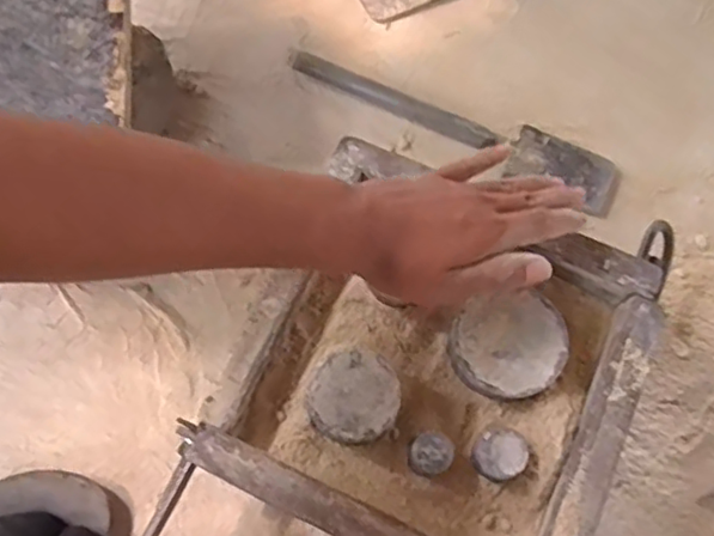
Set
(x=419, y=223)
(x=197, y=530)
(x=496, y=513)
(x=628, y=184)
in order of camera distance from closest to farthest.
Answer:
(x=419, y=223) → (x=496, y=513) → (x=197, y=530) → (x=628, y=184)

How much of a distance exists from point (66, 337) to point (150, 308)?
0.222 ft

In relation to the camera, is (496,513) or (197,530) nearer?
(496,513)

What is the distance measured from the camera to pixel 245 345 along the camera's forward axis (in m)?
0.456

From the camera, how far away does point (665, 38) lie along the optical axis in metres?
0.685

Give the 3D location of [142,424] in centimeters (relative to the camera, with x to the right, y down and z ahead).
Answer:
(-16.6, 12.1, 55.1)

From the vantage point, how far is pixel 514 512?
0.449 m

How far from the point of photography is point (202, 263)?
33.5 cm

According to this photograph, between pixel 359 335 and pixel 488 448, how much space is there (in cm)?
11.3

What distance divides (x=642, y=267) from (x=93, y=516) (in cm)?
42.1

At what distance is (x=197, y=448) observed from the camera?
43.3 centimetres

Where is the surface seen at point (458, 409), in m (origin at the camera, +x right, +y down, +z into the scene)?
(0.067, 0.093, 0.468)

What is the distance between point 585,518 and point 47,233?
0.337m

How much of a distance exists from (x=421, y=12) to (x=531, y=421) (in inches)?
16.06

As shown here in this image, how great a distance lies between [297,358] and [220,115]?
0.914 ft

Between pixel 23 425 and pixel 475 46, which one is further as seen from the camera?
pixel 475 46

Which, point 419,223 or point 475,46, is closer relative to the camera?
point 419,223

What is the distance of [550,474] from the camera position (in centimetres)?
44.2

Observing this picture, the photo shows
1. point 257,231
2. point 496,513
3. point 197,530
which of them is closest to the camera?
point 257,231

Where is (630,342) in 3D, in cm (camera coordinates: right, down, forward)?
(17.7, 4.8, 45.9)

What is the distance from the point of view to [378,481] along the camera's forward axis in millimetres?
453

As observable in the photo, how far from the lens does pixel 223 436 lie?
43.4 centimetres

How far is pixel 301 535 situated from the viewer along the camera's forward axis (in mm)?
530
